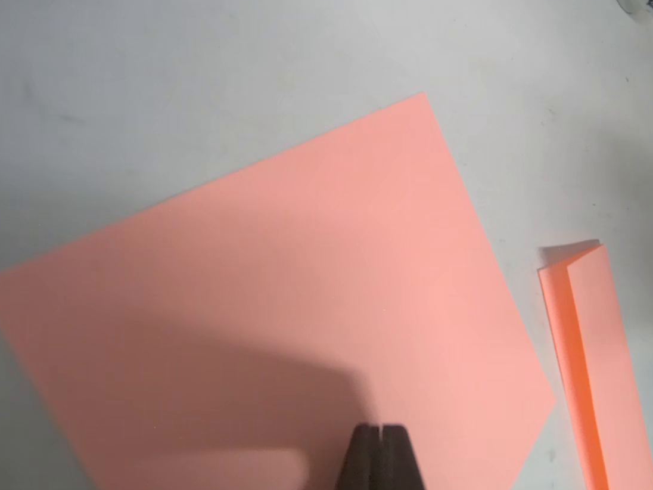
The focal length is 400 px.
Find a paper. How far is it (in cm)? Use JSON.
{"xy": [298, 302], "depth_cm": 9.3}
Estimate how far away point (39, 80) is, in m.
0.07
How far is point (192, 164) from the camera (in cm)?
8.3
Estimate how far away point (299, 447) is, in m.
0.09
